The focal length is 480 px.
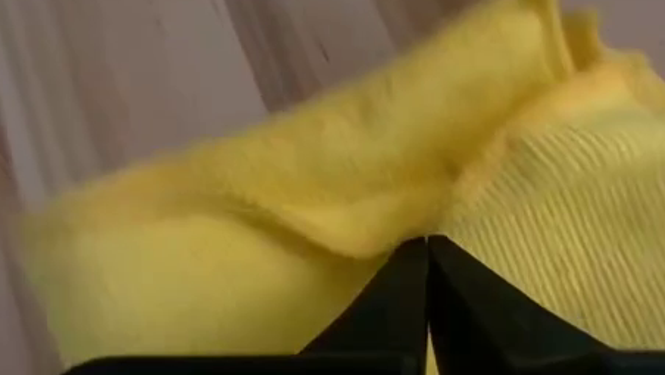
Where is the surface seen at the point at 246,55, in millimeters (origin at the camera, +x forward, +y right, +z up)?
(154, -27, 42)

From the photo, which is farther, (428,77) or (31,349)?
(31,349)

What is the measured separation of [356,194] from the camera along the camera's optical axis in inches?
4.97

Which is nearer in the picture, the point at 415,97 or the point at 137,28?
the point at 415,97

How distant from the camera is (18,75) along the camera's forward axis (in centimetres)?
17.6

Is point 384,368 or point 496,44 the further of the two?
point 496,44

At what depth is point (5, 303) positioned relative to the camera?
0.533 feet

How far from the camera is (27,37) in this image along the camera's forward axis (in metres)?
0.177

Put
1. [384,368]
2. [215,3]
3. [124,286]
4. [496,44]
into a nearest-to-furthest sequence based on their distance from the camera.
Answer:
[384,368] → [496,44] → [124,286] → [215,3]

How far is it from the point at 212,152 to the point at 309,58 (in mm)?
42

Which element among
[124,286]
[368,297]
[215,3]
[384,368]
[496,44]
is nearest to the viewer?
[384,368]

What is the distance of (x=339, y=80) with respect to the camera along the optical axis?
14.5 cm

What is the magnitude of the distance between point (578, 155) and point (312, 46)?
0.085 meters

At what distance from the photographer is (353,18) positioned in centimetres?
14.6

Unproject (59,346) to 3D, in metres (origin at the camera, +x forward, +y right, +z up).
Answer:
(0.149, -0.079, -0.046)

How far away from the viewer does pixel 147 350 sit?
13.4cm

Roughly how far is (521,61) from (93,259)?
0.129 metres

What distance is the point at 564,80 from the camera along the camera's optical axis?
0.115m

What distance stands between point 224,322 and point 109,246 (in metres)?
0.040

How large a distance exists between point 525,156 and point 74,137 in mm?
143

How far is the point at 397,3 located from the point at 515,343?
0.114m

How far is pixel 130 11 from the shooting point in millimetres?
168

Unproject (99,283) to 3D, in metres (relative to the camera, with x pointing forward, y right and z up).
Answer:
(0.140, -0.064, -0.026)
